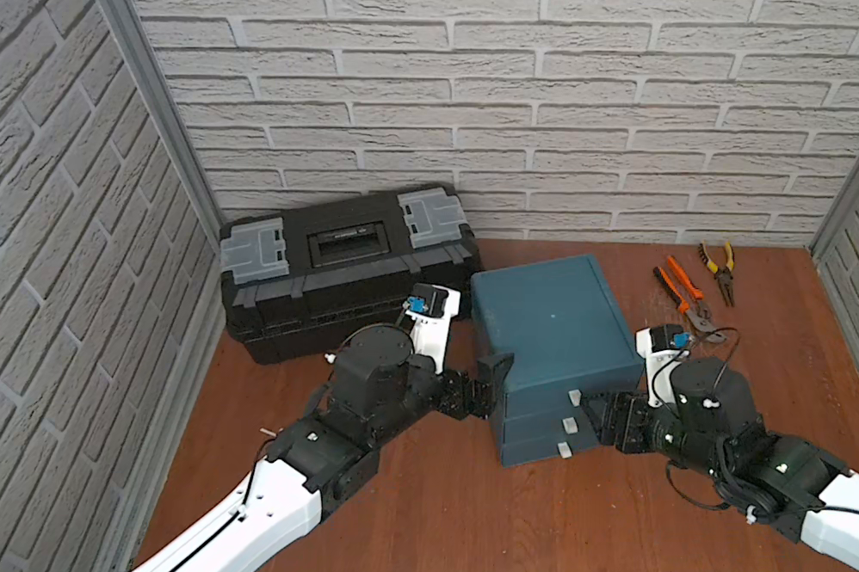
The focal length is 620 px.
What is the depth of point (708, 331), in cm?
109.5
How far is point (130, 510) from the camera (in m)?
0.95
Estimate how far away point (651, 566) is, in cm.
85.3
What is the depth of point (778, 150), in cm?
110.2
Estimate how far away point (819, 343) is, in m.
1.10
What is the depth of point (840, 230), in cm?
119.7
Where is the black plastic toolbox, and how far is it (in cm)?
(310, 283), 94.2 cm
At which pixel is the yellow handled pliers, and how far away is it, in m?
(723, 273), 1.188 m
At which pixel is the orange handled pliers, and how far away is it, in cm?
(701, 319), 111.7 cm
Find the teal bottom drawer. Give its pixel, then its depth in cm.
(559, 445), 92.3 cm
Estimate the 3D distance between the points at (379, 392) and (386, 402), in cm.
1.6
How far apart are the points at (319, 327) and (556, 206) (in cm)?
50.7
